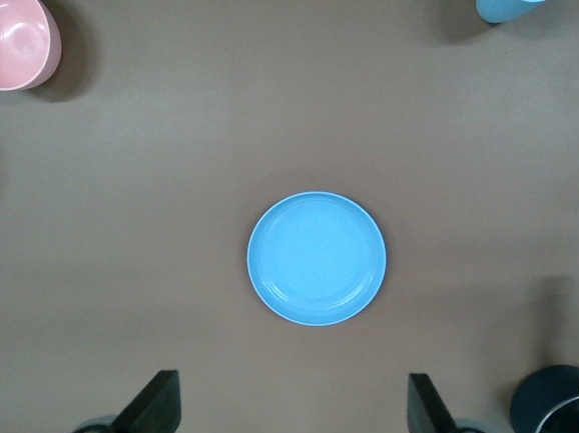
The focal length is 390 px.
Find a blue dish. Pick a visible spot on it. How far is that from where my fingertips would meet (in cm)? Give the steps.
Where the fingertips would meet: at (297, 382), depth ≈ 16.4 cm
Blue dish: at (317, 258), depth ≈ 57.3 cm
Ahead = object depth - fingertip depth = 57.3 - 16.4 = 40.9 cm
Right of the fingertips ≈ 0.2 cm
Down from the fingertips ≈ -3.5 cm
Straight-line distance = √(ahead² + right² + down²) = √(40.9² + 0.2² + (-3.5)²) = 41.0 cm
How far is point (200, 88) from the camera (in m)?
0.535
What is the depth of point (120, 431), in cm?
11.3
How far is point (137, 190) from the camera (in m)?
0.565
